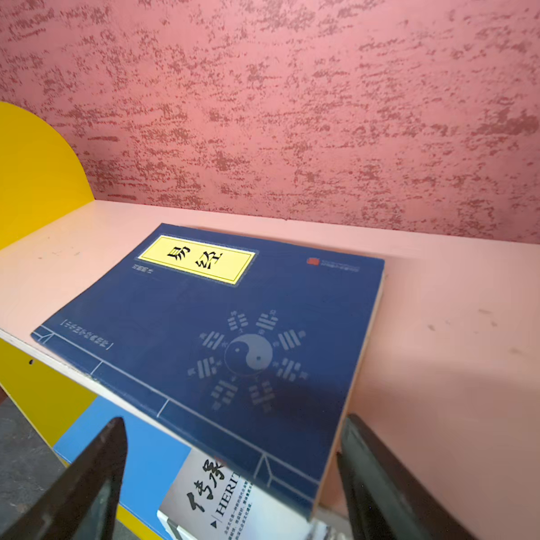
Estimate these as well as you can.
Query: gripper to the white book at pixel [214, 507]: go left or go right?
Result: left
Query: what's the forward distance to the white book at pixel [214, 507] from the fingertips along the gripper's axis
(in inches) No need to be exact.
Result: about 4 in
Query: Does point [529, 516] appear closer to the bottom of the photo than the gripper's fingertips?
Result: yes
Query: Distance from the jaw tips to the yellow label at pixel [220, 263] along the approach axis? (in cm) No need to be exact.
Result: about 13 cm
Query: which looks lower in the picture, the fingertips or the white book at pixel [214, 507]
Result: the white book at pixel [214, 507]
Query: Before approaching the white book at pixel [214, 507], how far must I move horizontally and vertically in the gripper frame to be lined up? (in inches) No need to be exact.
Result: 1 in to the left / 9 in down
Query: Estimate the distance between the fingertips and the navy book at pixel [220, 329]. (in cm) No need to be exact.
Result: about 7 cm
